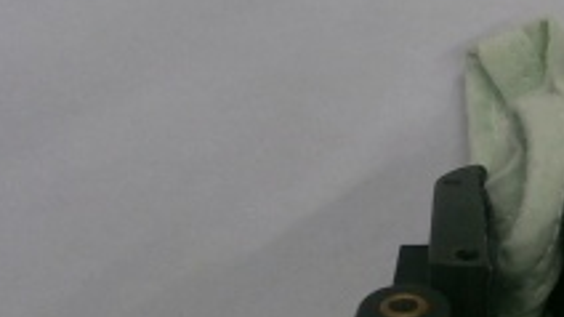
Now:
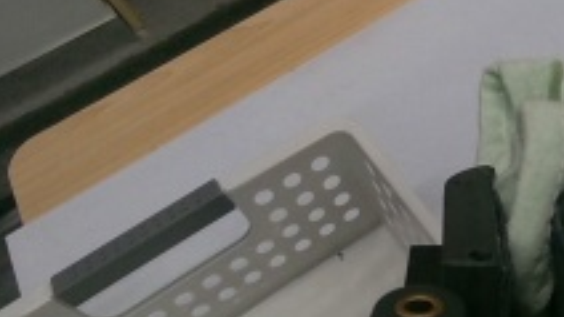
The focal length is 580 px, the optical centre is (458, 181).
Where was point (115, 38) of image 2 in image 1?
out of view
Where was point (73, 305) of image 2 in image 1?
out of view
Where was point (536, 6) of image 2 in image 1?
out of view
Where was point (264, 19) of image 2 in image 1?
out of view
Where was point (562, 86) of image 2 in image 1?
moved
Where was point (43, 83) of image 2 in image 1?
out of view
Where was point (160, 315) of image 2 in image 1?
out of view
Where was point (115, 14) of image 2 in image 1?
out of view
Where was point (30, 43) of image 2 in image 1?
out of view
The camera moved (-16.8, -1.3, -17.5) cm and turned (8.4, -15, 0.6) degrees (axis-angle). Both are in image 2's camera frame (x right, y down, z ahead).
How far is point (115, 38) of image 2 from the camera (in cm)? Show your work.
Same point in image 1: out of view, so can't triangulate
Depth ≈ 130.3 cm
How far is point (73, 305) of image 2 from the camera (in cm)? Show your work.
Same point in image 1: out of view, so can't triangulate
Depth ≈ 24.2 cm
